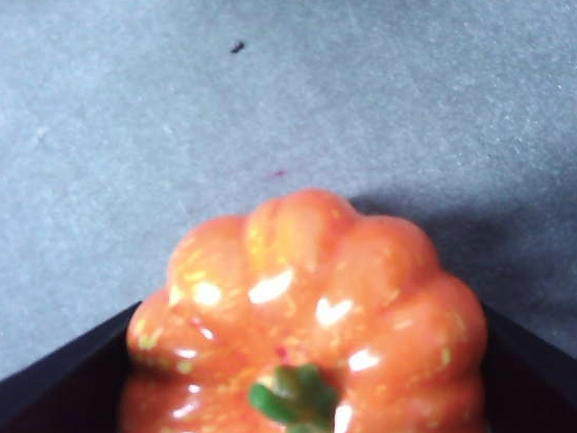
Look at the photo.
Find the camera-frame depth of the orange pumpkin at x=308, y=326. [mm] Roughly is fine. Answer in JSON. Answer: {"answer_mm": 85}
